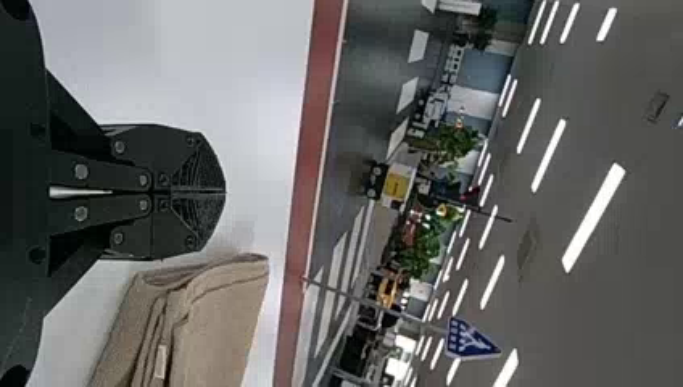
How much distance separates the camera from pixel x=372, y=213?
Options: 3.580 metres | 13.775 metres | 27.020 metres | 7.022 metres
7.022 metres
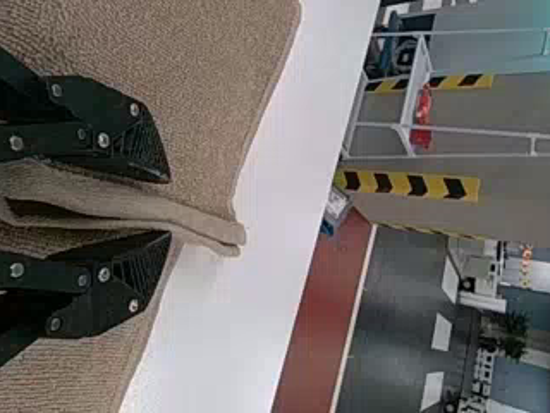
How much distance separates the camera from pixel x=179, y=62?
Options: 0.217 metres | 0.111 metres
0.217 metres
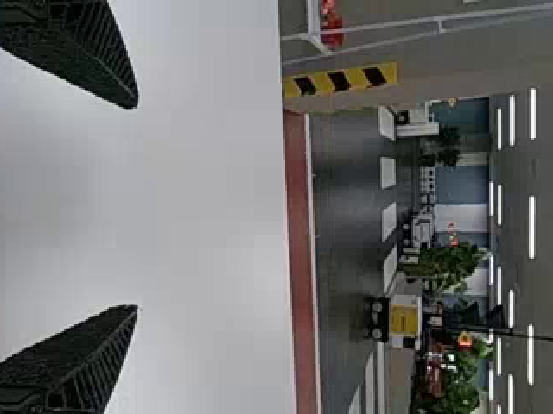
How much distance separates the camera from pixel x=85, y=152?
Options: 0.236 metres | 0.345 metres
0.236 metres
